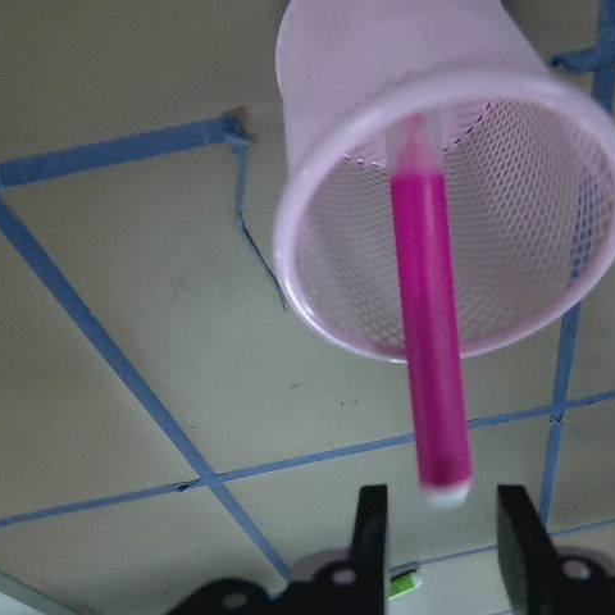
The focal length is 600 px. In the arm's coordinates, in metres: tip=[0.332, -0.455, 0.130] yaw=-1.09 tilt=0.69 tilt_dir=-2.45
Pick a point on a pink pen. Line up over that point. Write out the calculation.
Pink pen: pixel (428, 308)
Spot straight below the gripper: (368, 215)
Gap right in the picture ≈ 0.000 m
Gap up in the picture ≈ 0.060 m (as if seen from straight overhead; perspective puts the point's pixel below the landing spot)
Picture right, in the arm's axes = (cos(yaw), sin(yaw)) = (cos(-1.09), sin(-1.09)) = (0.462, -0.887)
Picture up, in the arm's axes = (-sin(yaw), cos(yaw)) = (0.887, 0.462)
Move = gap right * picture right + gap up * picture up = 0.000 * (0.462, -0.887) + 0.060 * (0.887, 0.462) = (0.053, 0.028) m
Goal = tip + move = (0.332, -0.455) + (0.053, 0.028) = (0.385, -0.427) m
Distance to move = sqrt(0.053^2 + 0.028^2) = 0.060 m
Lined up before the move (within 0.02 m)? 0.060 >= 0.02, so no
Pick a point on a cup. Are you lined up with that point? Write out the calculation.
Cup: pixel (370, 91)
Spot straight below the gripper: (368, 215)
Gap right in the picture ≈ -0.008 m
Gap up in the picture ≈ 0.099 m
Picture right, in the arm's axes = (cos(yaw), sin(yaw)) = (cos(-1.09), sin(-1.09)) = (0.462, -0.887)
Picture up, in the arm's axes = (-sin(yaw), cos(yaw)) = (0.887, 0.462)
Move = gap right * picture right + gap up * picture up = -0.008 * (0.462, -0.887) + 0.099 * (0.887, 0.462) = (0.084, 0.053) m
Goal = tip + move = (0.332, -0.455) + (0.084, 0.053) = (0.416, -0.402) m
Distance to move = sqrt(0.084^2 + 0.053^2) = 0.099 m
Lined up (within 0.02 m)? 0.099 >= 0.02, so no
